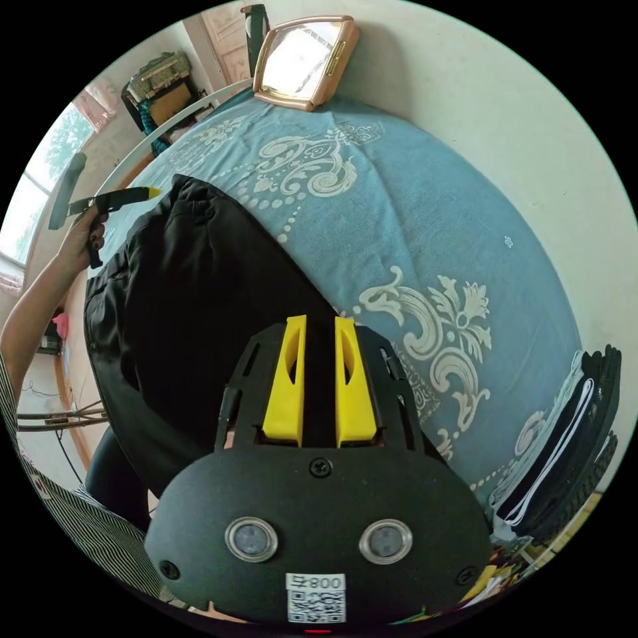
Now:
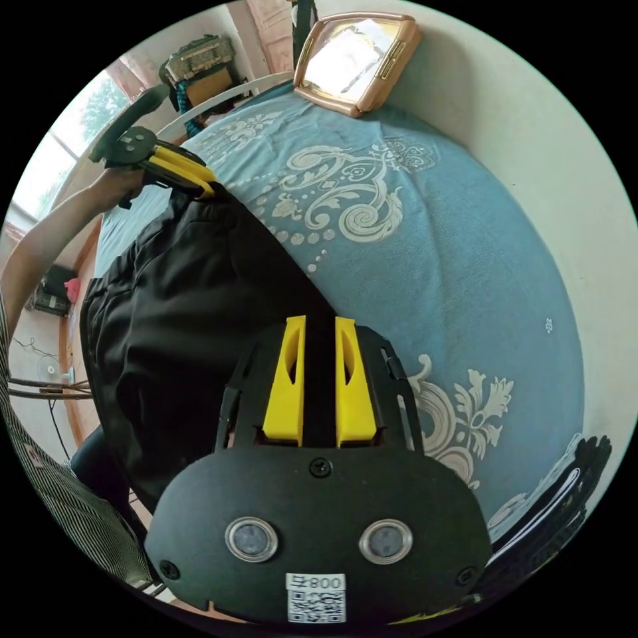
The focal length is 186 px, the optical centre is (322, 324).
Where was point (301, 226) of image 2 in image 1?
[278, 194]
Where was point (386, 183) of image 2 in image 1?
[341, 155]
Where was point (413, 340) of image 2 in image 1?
[381, 257]
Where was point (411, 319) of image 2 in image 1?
[376, 242]
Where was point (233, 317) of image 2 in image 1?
[231, 265]
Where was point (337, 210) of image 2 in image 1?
[305, 179]
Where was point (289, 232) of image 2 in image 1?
[269, 200]
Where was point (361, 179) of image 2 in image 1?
[321, 156]
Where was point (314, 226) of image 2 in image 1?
[289, 193]
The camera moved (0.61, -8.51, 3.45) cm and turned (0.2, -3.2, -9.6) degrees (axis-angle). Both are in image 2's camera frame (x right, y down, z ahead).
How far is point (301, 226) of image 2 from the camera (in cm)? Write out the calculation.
In image 1: (278, 194)
Lens distortion: too large to triangulate
Depth by eye ≈ 21.0 cm
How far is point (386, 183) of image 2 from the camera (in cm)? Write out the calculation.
In image 1: (341, 155)
Lens distortion: too large to triangulate
Depth by eye ≈ 20.4 cm
